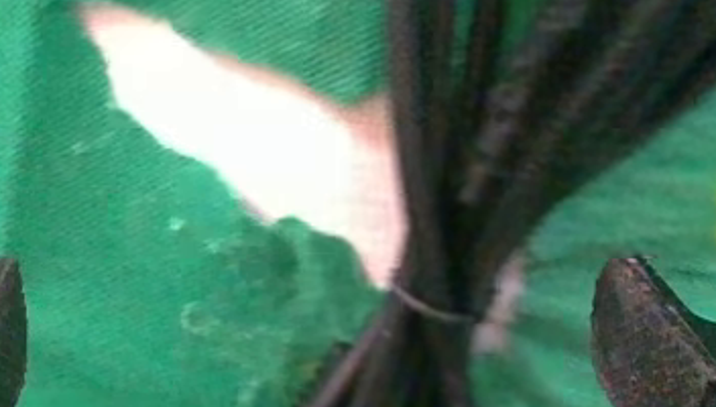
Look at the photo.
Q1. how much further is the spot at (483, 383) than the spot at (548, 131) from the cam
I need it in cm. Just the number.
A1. 2.7

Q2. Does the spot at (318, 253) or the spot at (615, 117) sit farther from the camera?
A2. spot at (318, 253)

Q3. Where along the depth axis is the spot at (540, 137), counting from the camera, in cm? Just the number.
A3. 15.5

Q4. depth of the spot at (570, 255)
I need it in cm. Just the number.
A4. 17.1

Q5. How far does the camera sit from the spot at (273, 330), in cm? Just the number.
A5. 18.8

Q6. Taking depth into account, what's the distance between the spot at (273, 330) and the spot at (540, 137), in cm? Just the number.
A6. 7.0

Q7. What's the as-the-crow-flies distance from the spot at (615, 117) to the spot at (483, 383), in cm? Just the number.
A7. 6.1

